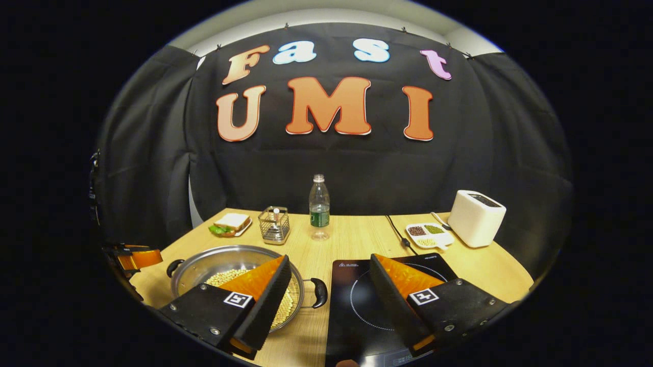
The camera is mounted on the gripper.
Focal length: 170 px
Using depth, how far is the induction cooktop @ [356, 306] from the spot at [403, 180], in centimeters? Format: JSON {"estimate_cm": 63.7}
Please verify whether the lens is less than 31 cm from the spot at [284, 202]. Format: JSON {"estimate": false}
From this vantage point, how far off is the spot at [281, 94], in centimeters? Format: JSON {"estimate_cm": 62.8}
